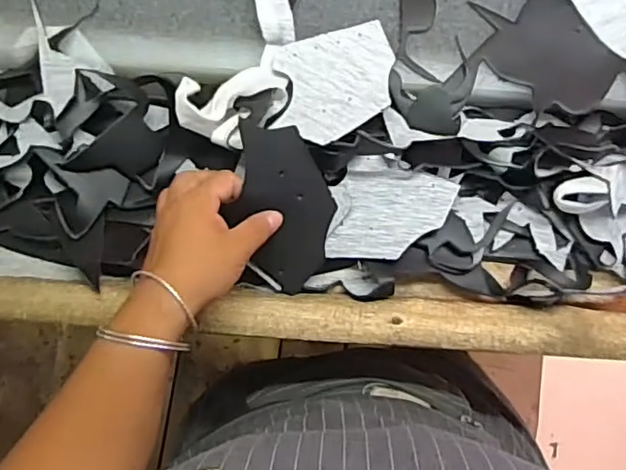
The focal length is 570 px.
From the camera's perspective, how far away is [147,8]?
51.9 centimetres

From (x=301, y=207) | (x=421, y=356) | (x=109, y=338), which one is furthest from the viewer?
(x=421, y=356)

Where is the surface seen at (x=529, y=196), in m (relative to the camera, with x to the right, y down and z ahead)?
(0.187, -0.033, 0.496)

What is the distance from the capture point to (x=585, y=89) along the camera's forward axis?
0.497 m

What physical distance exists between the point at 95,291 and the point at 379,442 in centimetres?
26.8

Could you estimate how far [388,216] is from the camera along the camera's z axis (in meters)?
0.480

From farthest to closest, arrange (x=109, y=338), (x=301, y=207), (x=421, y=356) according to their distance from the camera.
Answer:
(x=421, y=356) > (x=301, y=207) > (x=109, y=338)

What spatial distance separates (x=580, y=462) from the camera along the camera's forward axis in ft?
4.732

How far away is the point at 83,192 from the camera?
49.8 centimetres

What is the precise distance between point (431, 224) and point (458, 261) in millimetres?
41

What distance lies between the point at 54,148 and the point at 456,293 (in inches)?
14.34

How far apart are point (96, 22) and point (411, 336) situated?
0.388 m

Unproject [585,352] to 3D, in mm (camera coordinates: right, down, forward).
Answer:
(211, 91, 441)

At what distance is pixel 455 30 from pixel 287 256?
25.1 cm

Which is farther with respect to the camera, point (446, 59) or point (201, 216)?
point (446, 59)

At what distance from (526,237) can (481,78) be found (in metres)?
0.144

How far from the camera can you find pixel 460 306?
0.464 meters

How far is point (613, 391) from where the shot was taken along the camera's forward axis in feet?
4.760

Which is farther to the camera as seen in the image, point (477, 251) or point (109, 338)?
point (477, 251)

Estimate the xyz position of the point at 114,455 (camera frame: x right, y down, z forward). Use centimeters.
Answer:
(-12.4, 13.7, 35.6)

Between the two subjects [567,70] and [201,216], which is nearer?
[201,216]

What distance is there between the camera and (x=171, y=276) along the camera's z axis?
0.390m

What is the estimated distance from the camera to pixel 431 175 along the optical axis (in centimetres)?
48.8
